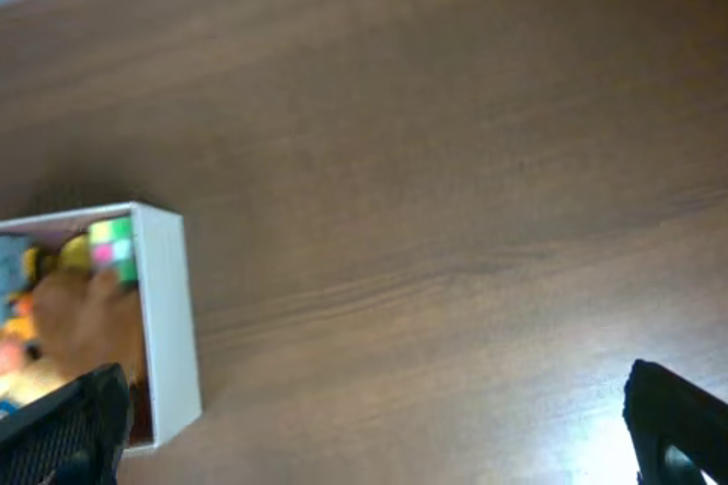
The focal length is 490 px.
How far does the arm still need to advance before the fingertips are even with the multicoloured puzzle cube at (110,234), in meters? Round it.
Answer:
0.30
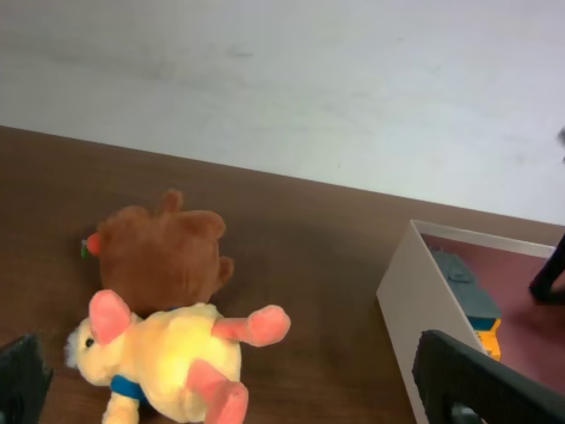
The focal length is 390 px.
How far does the arm still need to advance before the fingertips are even with the yellow plush at (166,357), in meters? Round it.
Answer:
0.09
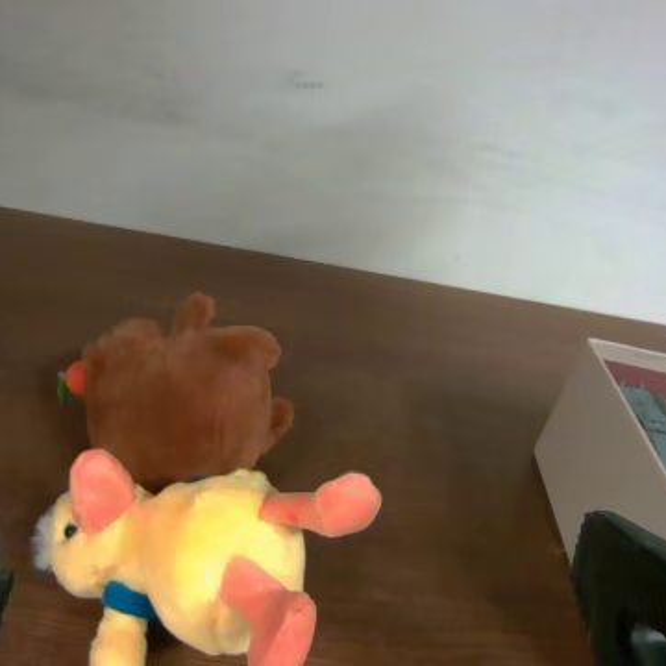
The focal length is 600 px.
How far does the arm still need to advance before the fingertips are even with the brown plush at (185,413), in meters? Round it.
Answer:
0.17
